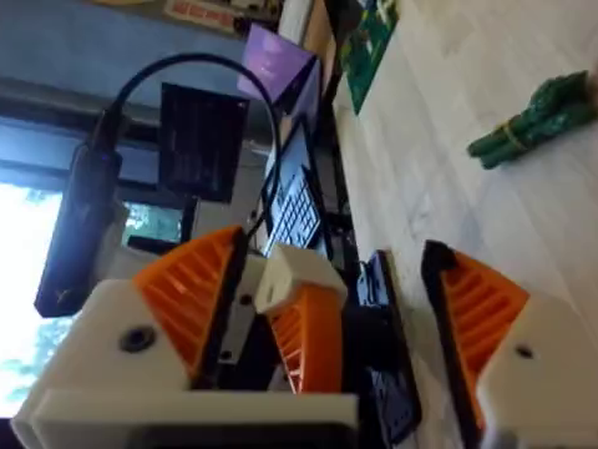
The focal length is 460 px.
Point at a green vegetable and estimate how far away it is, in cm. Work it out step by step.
Pixel: (540, 115)
Edge pixels: (468, 150), (590, 90)
Span in the image = √((590 − 468)² + (150 − 90)²) = 136 px
Actual span ≈ 9.0 cm
Distance = focal length × actual span / span in the image = 460 × 9.0 / 136 = 30.4 cm
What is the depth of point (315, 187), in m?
0.74
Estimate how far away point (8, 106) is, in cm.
287.8
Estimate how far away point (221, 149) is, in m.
1.93
